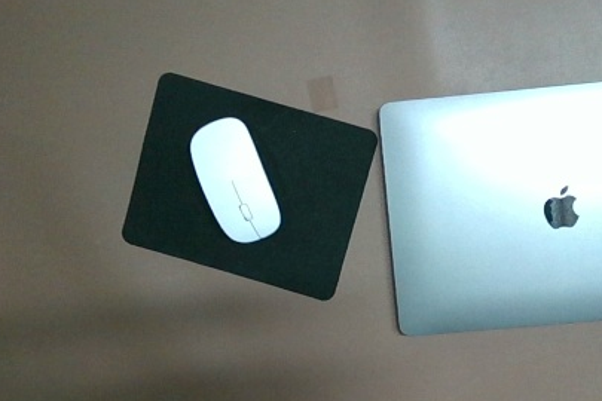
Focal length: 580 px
<question>Which way, left or right, should you tell someone standing behind the camera and facing the same way to turn so the silver-grey laptop seen at (567, 202) is straight ahead?
A. left
B. right</question>
<answer>B</answer>
<question>Which is less likely to get stuck when fed through a small hole, the white mouse seen at (226, 164) or the silver-grey laptop seen at (567, 202)?
A. the white mouse
B. the silver-grey laptop</question>
<answer>A</answer>
<question>To widen the gap between the silver-grey laptop seen at (567, 202) and the white mouse seen at (226, 164) by nudging only the white mouse seen at (226, 164), which side of the white mouse seen at (226, 164) do you touch, right or left, in the camera's view?
A. left
B. right</question>
<answer>B</answer>
<question>Suppose you set the silver-grey laptop seen at (567, 202) and the white mouse seen at (226, 164) one over the other. Which one could be fully concealed beneath the other, the silver-grey laptop seen at (567, 202) or the white mouse seen at (226, 164)?
A. the white mouse
B. the silver-grey laptop</question>
<answer>A</answer>
